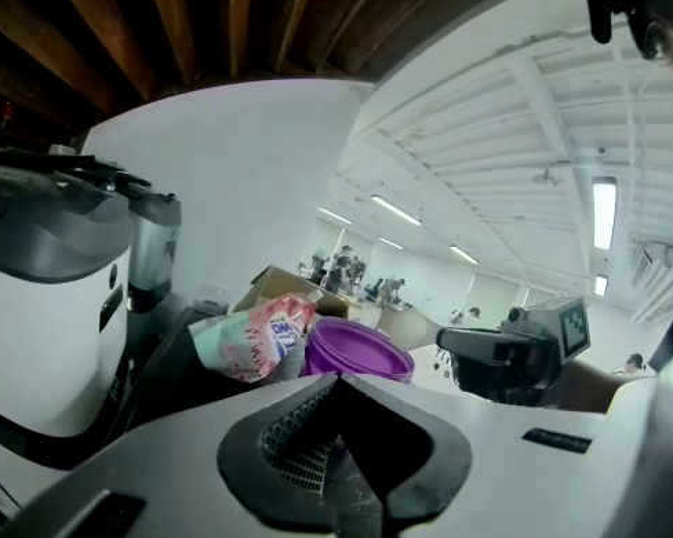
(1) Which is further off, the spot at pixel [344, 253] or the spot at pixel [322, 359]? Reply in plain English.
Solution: the spot at pixel [344, 253]
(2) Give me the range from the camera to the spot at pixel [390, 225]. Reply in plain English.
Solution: 4.81 meters.
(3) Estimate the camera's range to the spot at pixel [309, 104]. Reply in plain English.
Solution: Around 1.23 meters.
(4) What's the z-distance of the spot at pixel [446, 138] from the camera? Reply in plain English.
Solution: It's roughly 1.75 meters from the lens.
